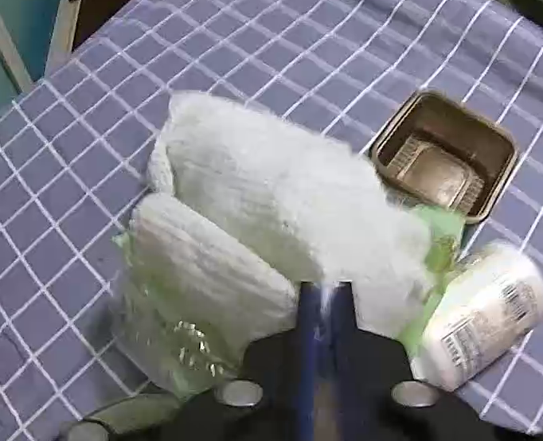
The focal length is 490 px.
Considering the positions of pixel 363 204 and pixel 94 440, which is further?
pixel 363 204

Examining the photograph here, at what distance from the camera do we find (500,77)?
29.3 cm

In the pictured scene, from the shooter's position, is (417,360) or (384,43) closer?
(417,360)

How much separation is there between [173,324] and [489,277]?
126 millimetres

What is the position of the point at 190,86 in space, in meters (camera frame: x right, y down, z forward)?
(-0.054, -0.086, 0.307)

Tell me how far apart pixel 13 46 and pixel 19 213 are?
922 mm

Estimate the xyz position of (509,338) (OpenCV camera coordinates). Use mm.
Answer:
(98, 52, 185)

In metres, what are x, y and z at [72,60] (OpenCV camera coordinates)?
(-0.150, -0.114, 0.329)

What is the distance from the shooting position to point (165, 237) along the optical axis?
0.17m

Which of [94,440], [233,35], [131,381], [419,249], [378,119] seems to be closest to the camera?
[94,440]

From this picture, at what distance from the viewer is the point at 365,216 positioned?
6.26 inches

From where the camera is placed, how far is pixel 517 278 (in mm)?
187

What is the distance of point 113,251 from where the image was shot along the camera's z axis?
0.25 metres

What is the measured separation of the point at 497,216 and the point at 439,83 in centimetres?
10.0

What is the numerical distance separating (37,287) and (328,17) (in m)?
0.26

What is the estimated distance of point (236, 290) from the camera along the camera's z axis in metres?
0.15

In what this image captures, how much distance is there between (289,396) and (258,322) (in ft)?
0.19

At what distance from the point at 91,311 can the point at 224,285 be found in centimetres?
12.0

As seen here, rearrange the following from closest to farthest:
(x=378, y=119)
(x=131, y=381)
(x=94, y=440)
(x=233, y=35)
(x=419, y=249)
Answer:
(x=94, y=440)
(x=419, y=249)
(x=131, y=381)
(x=378, y=119)
(x=233, y=35)

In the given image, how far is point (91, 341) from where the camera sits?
0.23 metres

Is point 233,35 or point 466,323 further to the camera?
point 233,35

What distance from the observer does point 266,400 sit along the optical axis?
83mm

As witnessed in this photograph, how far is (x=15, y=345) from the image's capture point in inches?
9.01
